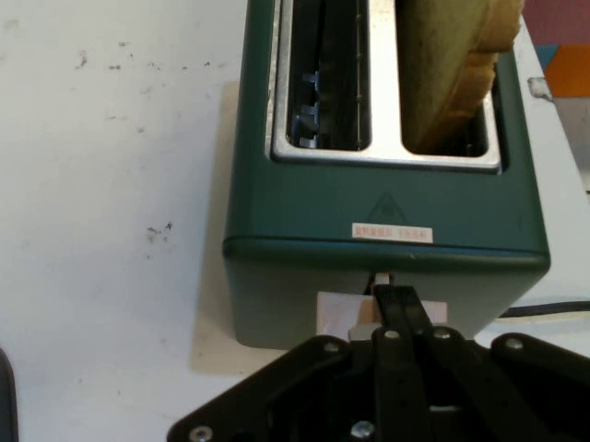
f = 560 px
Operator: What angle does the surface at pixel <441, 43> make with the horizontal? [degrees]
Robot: 81
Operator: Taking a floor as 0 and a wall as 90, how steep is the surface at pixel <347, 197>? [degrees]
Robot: 2
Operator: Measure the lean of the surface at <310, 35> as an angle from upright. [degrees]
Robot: 6
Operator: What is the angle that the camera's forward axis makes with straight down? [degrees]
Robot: 27
